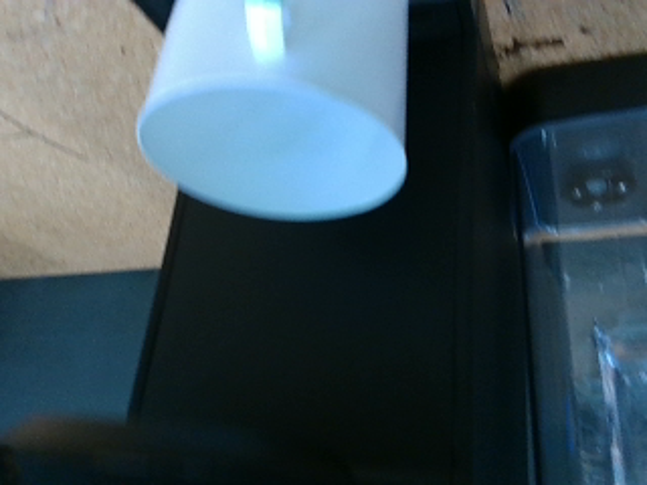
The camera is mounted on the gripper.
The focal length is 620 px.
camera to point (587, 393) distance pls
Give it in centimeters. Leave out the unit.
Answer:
24.1
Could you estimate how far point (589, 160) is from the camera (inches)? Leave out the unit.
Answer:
10.7
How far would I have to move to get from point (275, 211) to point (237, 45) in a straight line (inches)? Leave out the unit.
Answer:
2.7
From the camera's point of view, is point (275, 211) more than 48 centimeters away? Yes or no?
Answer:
No
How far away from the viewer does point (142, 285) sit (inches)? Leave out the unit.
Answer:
24.2
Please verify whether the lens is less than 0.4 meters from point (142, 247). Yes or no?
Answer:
No
